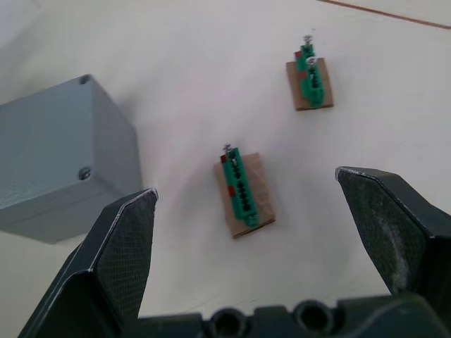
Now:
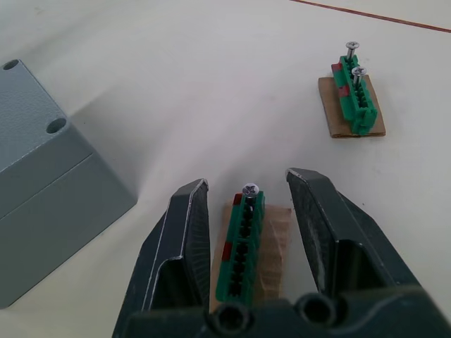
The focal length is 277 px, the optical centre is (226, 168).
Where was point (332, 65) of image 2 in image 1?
[295, 53]
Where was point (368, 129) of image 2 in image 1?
[320, 103]
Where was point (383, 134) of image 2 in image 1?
[332, 105]
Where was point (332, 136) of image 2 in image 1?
[296, 109]
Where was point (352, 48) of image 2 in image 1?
[307, 41]
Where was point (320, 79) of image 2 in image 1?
[287, 63]
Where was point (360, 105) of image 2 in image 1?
[313, 86]
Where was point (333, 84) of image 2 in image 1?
[296, 67]
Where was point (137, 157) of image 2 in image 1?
[151, 136]
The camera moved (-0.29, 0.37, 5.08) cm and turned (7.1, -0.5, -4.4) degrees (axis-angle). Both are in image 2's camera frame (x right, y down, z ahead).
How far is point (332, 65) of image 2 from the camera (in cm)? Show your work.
Match in image 1: (295, 53)
Lens distortion: small
With the camera's turn undone = (295, 53) rotated by (-7.1, 0.5, 4.4) degrees = (302, 97)
Shift in y = 97 - 65 = 32 px
Pixels from centre = 97 - 168 = -71 px
Depth = (focal length × move down - pixels from centre × move ahead) / shift = (277 × 0.37 - (-71) × 5.08) / 32 = (102.49 - (-360.68)) / 32 = 463.17 / 32 = 14.5 cm
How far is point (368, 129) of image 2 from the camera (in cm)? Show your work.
Match in image 1: (320, 103)
Lens distortion: small
With the camera's turn undone = (320, 103) rotated by (-7.1, 0.5, 4.4) degrees = (324, 146)
Shift in x = 324 - 368 = -44 px
Pixels from centre = 324 - 226 = 98 px
Depth = (focal length × move right - pixels from centre × move ahead) / shift = (277 × (-0.29) - 98 × 5.08) / (-44) = (-80.33 - 497.84) / (-44) = -578.17 / (-44) = 13.1 cm
